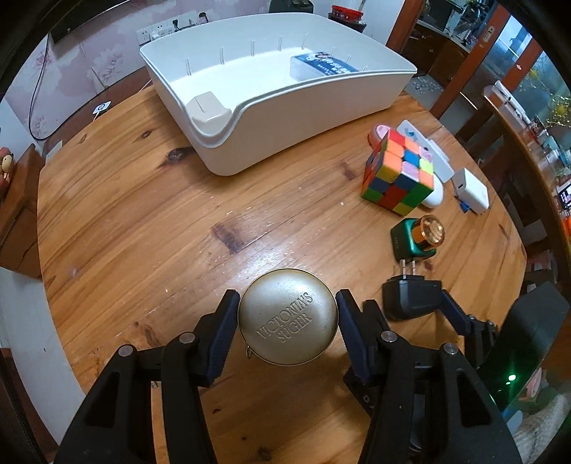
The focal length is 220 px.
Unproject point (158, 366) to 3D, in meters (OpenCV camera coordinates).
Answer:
(-0.049, 0.049, 0.064)

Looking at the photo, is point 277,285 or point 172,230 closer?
point 277,285

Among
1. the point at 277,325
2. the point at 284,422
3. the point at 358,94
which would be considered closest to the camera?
the point at 277,325

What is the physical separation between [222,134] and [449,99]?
1.597 metres

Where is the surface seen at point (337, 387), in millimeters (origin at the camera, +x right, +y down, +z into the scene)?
(41, 117, 140)

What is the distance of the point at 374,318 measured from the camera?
0.301 ft

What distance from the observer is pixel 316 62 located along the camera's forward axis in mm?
181

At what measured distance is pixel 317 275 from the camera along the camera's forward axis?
0.549 ft

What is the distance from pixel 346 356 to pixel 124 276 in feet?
0.633

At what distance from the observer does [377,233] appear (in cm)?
18.6

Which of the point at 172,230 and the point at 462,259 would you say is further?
the point at 462,259

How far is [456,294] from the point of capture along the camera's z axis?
0.581ft

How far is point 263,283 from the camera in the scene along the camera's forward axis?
10.8 centimetres

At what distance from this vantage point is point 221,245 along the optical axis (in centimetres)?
16.6

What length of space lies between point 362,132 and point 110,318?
323 millimetres

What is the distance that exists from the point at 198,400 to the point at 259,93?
0.961ft

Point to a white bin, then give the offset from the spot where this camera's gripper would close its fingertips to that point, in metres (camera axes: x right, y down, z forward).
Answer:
[314,118], offset (0.026, -0.144, 0.046)

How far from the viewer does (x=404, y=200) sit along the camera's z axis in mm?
175
